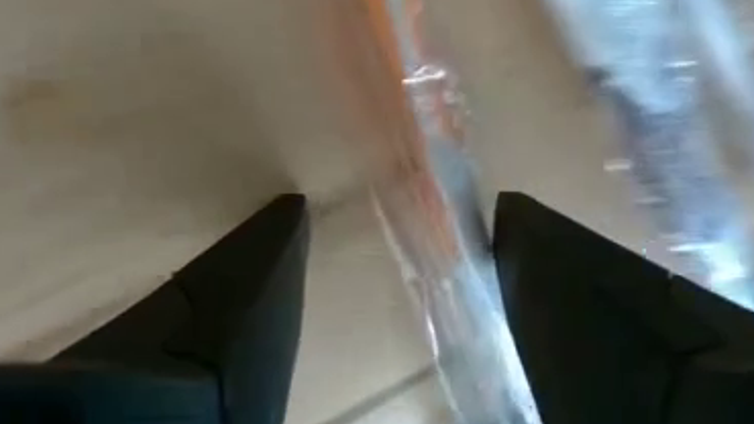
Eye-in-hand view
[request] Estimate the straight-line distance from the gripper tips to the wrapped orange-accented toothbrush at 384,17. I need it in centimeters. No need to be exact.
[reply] 3 cm
